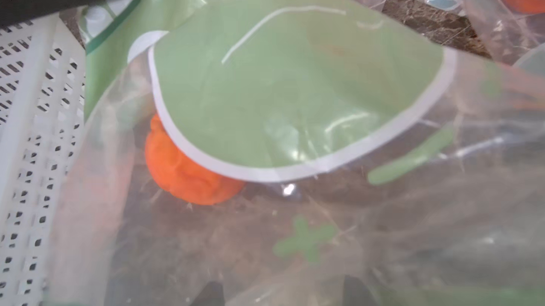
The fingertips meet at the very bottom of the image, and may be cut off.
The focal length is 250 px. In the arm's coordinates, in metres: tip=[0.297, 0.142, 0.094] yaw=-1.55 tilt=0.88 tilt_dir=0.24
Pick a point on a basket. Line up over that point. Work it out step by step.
Basket: pixel (4, 78)
Spot straight below the gripper: (315, 278)
Gap right in the image ≈ -0.270 m
Gap up in the image ≈ 0.150 m
Image right, in the arm's axes = (cos(yaw), sin(yaw)) = (cos(-1.55), sin(-1.55)) = (0.021, -1.000)
Image up, in the arm's axes = (-sin(yaw), cos(yaw)) = (1.000, 0.021)
Move = gap right × image right + gap up × image up = -0.270 × (0.021, -1.000) + 0.150 × (1.000, 0.021) = (0.144, 0.273) m
New position = tip + move = (0.297, 0.142) + (0.144, 0.273) = (0.441, 0.415) m
Distance to move = √(0.144² + 0.273²) = 0.309 m
Lined up before the move (within 0.02 m)? 0.309 ≥ 0.02, so no
